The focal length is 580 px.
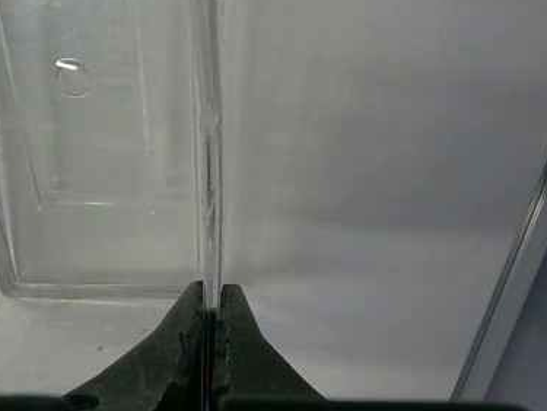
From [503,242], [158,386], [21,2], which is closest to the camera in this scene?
[158,386]

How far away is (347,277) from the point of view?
0.628 feet

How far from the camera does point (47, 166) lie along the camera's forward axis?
0.519ft

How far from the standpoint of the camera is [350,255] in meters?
0.188

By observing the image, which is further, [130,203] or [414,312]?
[414,312]

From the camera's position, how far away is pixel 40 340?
18.5 centimetres

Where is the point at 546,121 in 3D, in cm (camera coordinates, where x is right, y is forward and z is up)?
(8.1, 17.5, 2.5)

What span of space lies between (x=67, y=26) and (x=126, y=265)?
0.237ft

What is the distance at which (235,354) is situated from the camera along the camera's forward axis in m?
0.093

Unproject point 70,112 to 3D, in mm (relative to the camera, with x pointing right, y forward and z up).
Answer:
(-55, 153, 25)

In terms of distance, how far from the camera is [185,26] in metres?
0.148

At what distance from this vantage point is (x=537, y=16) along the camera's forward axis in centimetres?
16.1

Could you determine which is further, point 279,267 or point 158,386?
point 279,267

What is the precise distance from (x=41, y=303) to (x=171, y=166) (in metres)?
0.064

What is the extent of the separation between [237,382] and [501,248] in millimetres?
139

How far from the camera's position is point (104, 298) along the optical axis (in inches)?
7.11

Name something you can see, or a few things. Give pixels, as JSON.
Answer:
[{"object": "clear plastic tray", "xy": [212, 95]}]

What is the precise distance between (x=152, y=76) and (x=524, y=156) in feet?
0.374
